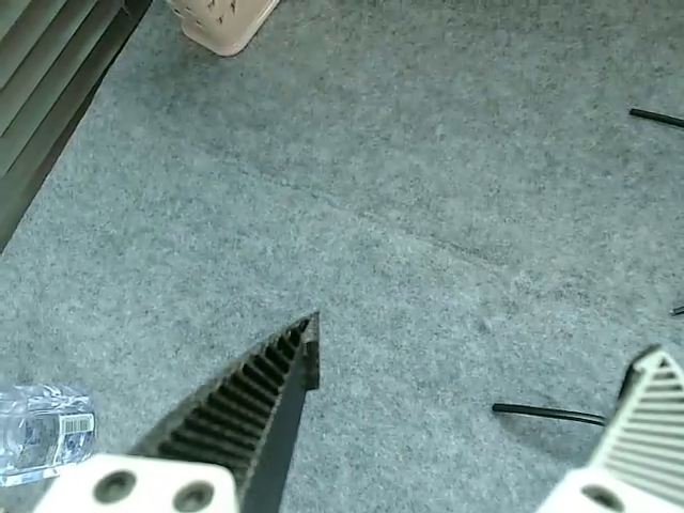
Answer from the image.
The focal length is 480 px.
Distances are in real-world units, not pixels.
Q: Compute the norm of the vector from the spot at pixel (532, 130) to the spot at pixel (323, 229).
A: 6 inches
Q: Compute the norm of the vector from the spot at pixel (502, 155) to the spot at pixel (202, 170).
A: 9 inches
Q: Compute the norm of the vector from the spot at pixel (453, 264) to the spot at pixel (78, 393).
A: 11 inches
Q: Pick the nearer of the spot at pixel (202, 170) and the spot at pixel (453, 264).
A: the spot at pixel (453, 264)
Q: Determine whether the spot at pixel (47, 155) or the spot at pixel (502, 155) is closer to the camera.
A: the spot at pixel (502, 155)
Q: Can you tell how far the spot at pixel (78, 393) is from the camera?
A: 13 inches
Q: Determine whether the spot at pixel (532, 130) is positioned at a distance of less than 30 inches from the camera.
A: yes
